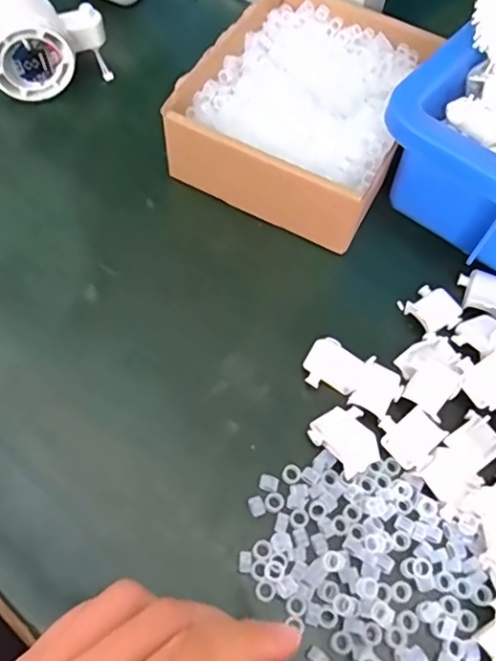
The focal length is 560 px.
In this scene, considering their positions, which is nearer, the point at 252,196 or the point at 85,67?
the point at 252,196

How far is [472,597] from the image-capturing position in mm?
259

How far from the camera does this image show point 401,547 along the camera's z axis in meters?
0.267

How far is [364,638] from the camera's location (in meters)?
0.248

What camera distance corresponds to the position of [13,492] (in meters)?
0.264

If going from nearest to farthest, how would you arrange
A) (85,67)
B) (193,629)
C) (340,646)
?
(193,629)
(340,646)
(85,67)

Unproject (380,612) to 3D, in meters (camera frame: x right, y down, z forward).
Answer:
(0.058, 0.123, 0.248)

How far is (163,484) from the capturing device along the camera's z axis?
275 millimetres

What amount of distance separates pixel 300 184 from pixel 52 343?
0.560ft

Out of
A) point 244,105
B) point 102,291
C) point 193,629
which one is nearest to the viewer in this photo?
point 193,629

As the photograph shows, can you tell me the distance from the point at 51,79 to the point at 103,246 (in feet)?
0.467

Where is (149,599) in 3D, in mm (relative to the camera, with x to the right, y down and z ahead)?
(-33, 91, 193)

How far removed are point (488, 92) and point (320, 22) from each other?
0.143 meters

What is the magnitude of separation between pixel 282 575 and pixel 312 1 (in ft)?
1.231

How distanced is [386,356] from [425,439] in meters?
0.052

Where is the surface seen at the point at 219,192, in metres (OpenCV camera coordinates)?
(-0.018, -0.089, 0.357)

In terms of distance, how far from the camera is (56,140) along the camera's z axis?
41.6 cm

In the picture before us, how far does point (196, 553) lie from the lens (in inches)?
10.32

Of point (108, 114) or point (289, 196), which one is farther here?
point (108, 114)

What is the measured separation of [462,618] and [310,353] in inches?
5.64

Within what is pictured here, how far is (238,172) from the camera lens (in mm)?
344

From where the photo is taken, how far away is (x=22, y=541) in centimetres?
25.4

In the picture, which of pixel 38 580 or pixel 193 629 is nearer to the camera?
pixel 193 629
